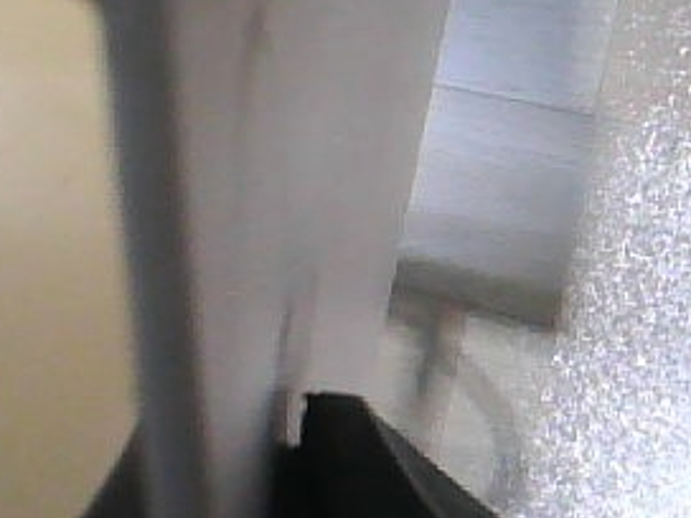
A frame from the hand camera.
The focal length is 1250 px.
What's the z-distance of the point at (189, 275) from the camera in cm? No need to be exact. Write numbers in words. Seven centimetres.
What is the direct line distance between the point at (227, 262) and the point at (201, 29) in cm? No need to be exact. Write numbers in words. Two centimetres.
What is the distance between the camera and the point at (250, 438) in cm? No need to be exact. Write numbers in words. Eleven centimetres.
What's the z-distance of the point at (227, 262) from the camera in cm? No need to be exact. Write numbers in words. Eight centimetres.
How much extra depth does the point at (323, 397) have over the point at (196, 283) in cm? No need to be exact. Write numbers in words. Four centimetres.
how far between the point at (671, 283) and the point at (196, 283)
Measure in cm. No need to be exact. Write numbers in words. Sixty centimetres.
